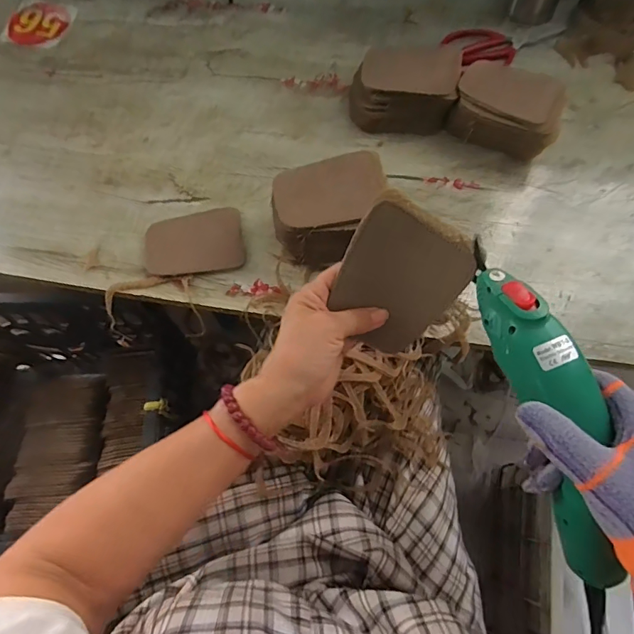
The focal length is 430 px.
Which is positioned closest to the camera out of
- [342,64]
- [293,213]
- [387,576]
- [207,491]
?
[207,491]

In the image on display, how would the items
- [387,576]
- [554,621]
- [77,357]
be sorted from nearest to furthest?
[387,576], [554,621], [77,357]

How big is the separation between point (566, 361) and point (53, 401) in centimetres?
76.6

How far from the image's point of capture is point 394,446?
0.44 m

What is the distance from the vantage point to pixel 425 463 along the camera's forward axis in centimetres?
45.2

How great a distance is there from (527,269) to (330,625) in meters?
0.42

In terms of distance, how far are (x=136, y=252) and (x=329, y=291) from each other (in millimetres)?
296

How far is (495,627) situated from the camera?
2.434 ft

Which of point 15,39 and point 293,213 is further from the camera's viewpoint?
point 15,39

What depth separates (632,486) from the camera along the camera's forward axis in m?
0.23

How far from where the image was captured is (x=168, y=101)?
634mm

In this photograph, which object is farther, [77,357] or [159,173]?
[77,357]

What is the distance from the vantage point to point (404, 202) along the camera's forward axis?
0.31m

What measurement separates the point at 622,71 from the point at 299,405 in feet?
2.27

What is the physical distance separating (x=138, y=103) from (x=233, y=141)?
0.538 ft

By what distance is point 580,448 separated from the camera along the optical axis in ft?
0.78

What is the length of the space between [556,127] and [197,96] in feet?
1.60

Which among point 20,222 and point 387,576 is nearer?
point 387,576

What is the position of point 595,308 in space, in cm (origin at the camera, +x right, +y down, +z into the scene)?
(31.3, -0.9, 48.8)

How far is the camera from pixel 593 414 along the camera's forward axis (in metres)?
0.26

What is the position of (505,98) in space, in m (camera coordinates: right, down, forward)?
(0.234, -0.271, 0.537)

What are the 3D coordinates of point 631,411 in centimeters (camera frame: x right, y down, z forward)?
(18.3, 5.5, 25.3)

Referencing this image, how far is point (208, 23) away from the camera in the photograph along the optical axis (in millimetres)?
704
